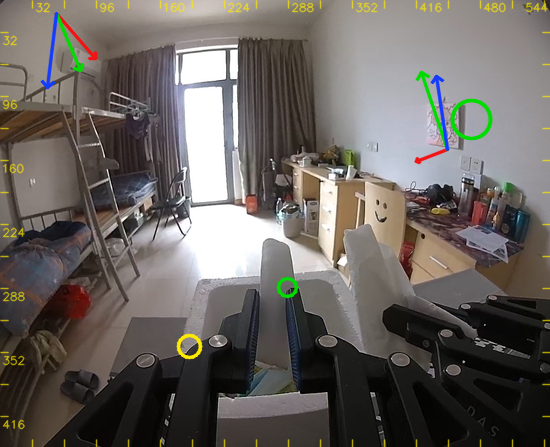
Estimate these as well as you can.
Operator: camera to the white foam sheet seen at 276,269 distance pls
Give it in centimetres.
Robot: about 15 cm
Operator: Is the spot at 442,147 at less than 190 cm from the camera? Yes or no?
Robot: yes
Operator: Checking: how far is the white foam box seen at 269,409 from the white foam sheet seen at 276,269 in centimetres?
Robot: about 10 cm
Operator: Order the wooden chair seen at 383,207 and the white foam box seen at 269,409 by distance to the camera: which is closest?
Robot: the white foam box
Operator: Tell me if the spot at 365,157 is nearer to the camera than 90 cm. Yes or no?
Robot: no
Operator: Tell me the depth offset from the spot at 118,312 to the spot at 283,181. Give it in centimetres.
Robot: about 173 cm
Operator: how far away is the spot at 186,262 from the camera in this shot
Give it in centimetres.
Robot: about 207 cm
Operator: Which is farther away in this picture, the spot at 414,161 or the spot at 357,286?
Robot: the spot at 414,161
